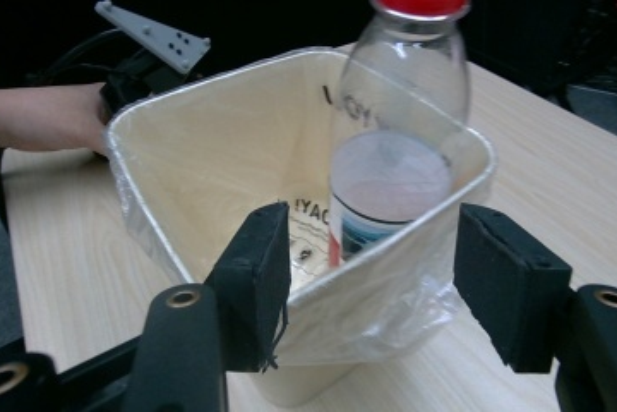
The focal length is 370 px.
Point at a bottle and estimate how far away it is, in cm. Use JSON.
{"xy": [403, 88], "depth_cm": 13.3}
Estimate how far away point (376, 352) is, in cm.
17.7
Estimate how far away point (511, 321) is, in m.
0.075
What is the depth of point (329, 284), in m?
0.132
